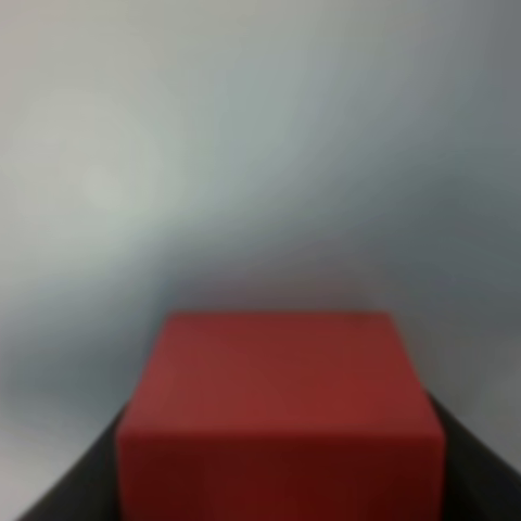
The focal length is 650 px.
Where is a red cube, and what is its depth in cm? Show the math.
Position in the image: (279, 413)
Edge pixels: (124, 416), (436, 416)
Span in pixels = 436 - 124 = 312 px
Actual span ≈ 4.3 cm
Depth = focal length · actual span / span in pixels = 650 · 4.3 / 312 = 9.0 cm
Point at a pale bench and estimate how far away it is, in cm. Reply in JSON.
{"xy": [117, 163], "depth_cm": 11.1}
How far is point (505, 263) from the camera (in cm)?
11.3
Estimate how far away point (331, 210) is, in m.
0.112
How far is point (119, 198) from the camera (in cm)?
11.3
